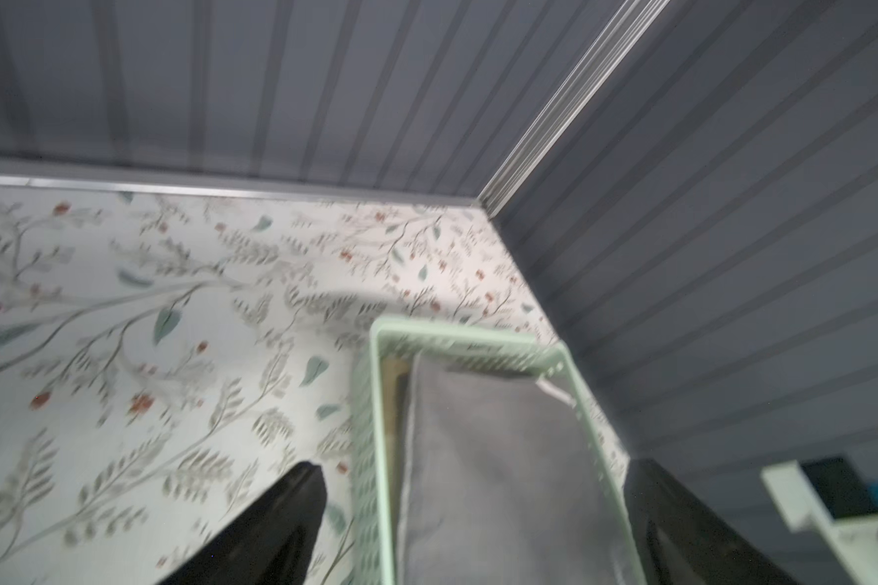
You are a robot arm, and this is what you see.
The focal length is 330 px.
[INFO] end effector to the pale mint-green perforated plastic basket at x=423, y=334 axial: 7.8 inches.
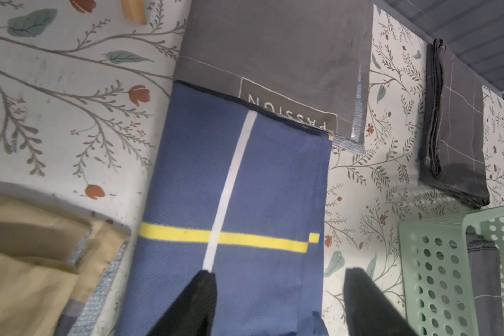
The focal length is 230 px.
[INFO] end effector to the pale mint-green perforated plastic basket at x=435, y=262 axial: 4.8 inches.
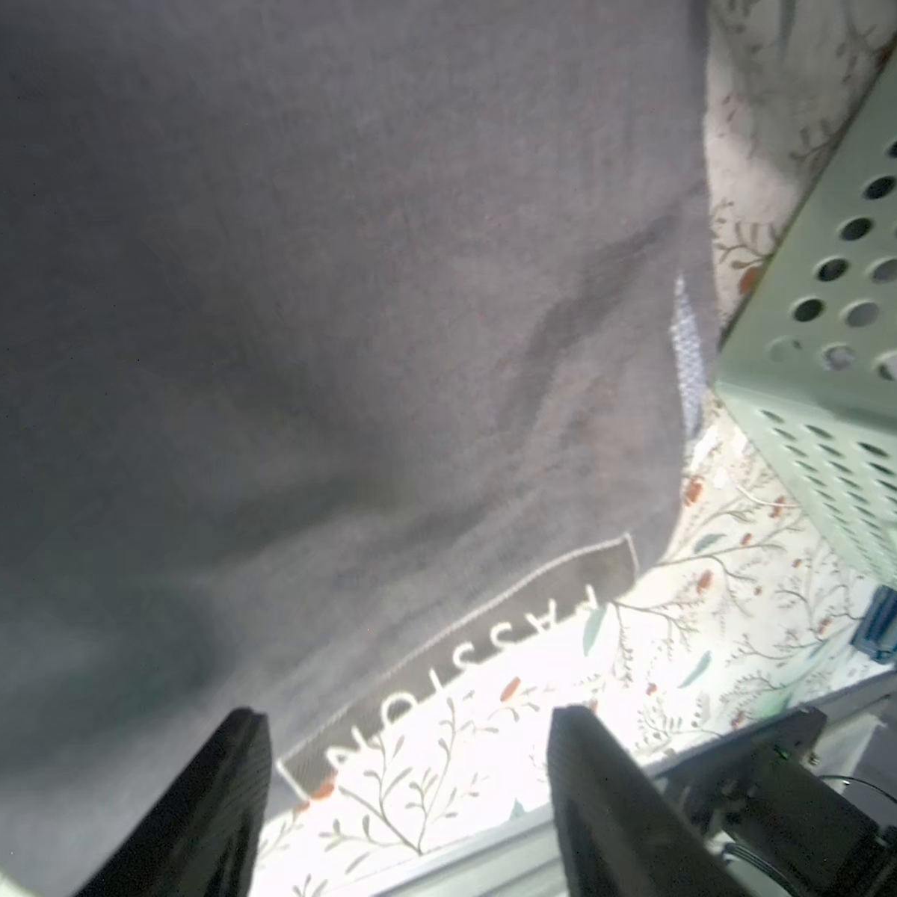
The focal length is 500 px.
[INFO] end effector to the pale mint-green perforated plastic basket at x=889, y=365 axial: 2.8 inches.
